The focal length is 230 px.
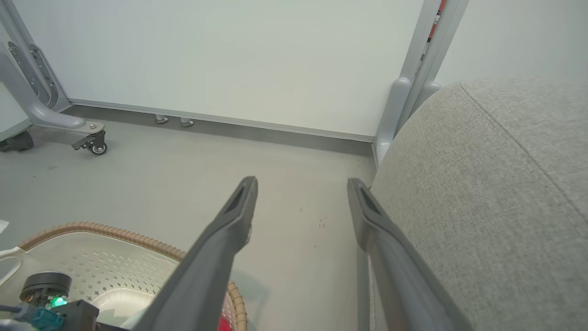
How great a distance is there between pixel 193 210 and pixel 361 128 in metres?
0.45

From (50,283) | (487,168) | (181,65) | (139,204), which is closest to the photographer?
(487,168)

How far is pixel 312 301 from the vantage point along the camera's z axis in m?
0.36

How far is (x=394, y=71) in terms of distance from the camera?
1.577 feet

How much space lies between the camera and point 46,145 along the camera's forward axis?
0.61 m

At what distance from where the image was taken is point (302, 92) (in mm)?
543

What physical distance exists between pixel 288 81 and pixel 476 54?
0.39 m

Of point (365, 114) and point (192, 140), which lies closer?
point (365, 114)

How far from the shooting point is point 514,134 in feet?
0.49

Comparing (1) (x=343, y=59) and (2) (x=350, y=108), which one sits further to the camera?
(2) (x=350, y=108)

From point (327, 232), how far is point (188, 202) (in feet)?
1.00

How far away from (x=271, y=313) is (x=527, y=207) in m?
0.34

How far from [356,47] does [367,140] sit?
0.23 m

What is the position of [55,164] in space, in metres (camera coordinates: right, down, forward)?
(-0.624, -0.003, 0.561)

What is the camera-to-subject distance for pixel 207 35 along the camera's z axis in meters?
0.49

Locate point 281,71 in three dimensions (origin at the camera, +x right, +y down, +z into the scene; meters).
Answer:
(-0.027, -0.216, 0.521)

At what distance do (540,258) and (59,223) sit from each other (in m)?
0.69

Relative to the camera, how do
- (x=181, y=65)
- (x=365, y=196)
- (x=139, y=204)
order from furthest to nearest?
(x=181, y=65)
(x=139, y=204)
(x=365, y=196)

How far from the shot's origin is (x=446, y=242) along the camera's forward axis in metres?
0.15

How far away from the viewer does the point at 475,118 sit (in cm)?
18.3

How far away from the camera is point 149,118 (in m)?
0.75

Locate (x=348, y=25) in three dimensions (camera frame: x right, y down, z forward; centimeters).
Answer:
(11.0, -27.8, 44.1)

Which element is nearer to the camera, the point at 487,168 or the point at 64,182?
the point at 487,168
